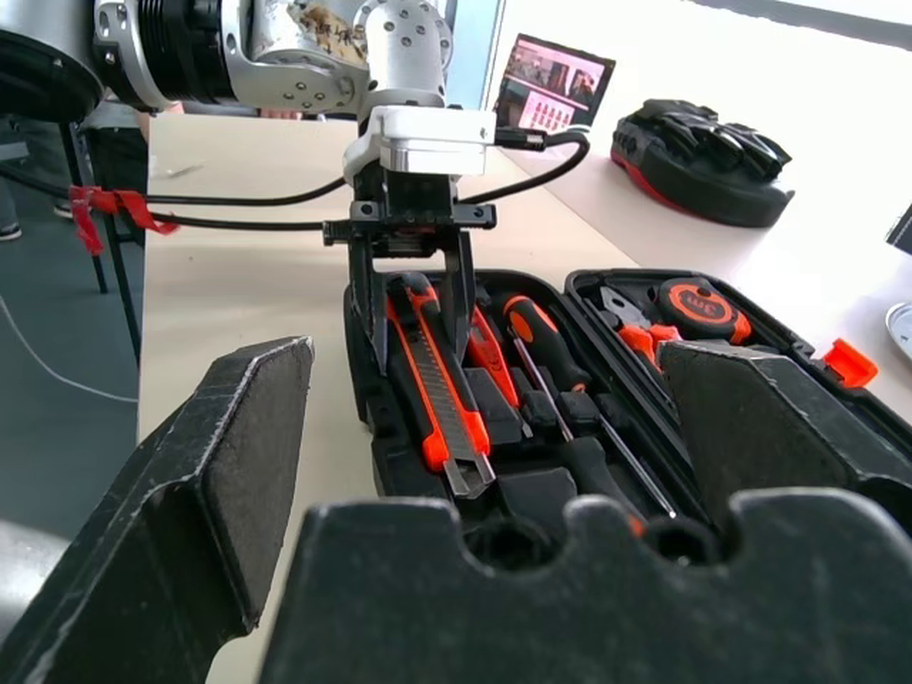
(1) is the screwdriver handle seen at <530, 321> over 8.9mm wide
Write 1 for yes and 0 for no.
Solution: 1
